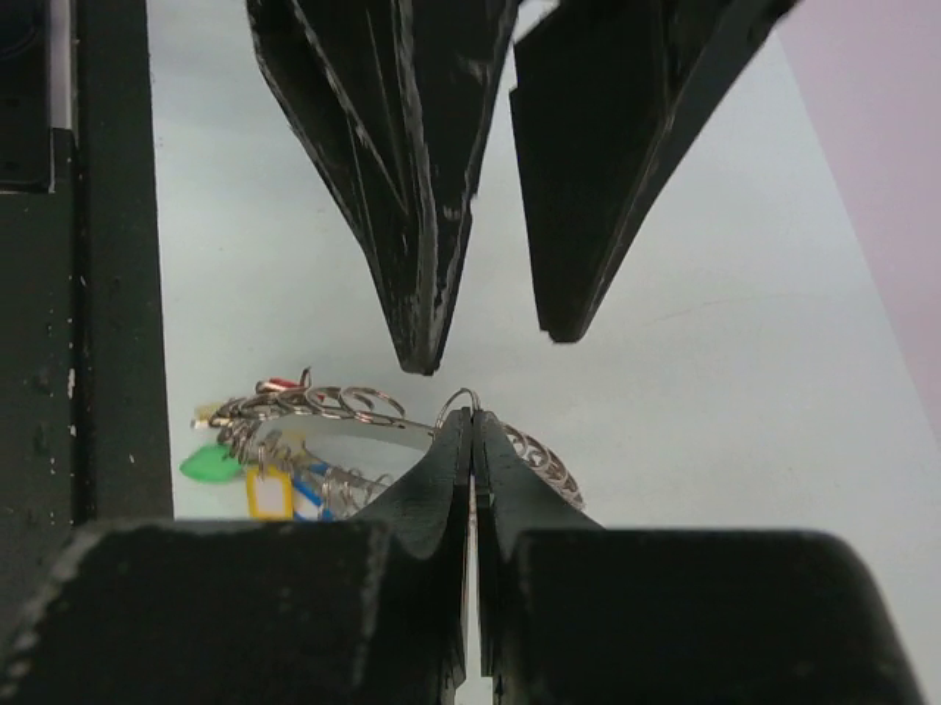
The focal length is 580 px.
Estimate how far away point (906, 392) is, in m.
0.60
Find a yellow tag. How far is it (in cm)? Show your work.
Position in the image: (269, 491)
Opposite edges: (247, 492), (291, 492)
Size in pixels = 291 - 247 = 44 px
True size ≈ 2.3 cm
Distance = focal length × true size / size in pixels = 580 × 2.3 / 44 = 30.3 cm
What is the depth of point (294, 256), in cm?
36.1
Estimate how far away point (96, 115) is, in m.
0.34
